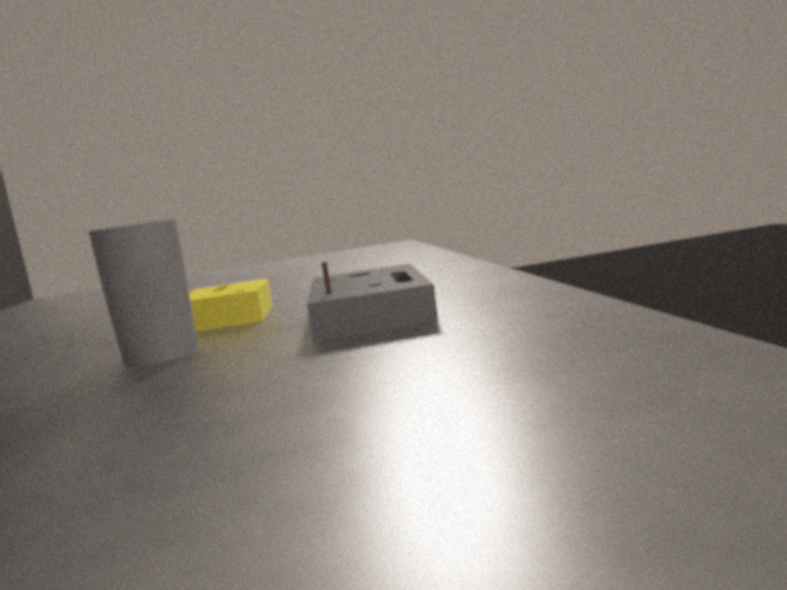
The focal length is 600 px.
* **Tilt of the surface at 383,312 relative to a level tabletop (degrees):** 90
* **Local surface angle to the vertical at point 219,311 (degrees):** 0
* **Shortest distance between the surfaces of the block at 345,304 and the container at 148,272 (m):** 0.112
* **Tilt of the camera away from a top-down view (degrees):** 80
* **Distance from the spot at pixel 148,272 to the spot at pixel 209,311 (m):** 0.142
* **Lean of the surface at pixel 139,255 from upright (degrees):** 1
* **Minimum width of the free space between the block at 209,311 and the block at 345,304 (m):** 0.060
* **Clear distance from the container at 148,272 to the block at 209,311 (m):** 0.058
